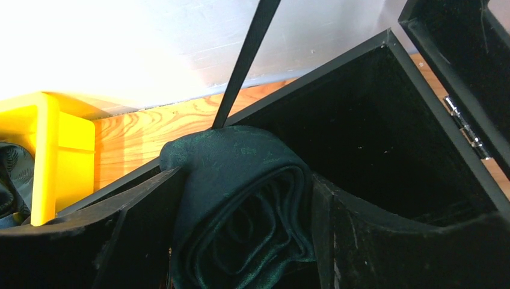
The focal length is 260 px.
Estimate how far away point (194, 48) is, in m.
0.169
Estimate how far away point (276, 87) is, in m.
0.222
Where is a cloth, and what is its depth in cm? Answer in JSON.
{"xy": [241, 233], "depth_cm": 12.5}
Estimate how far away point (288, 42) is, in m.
0.170
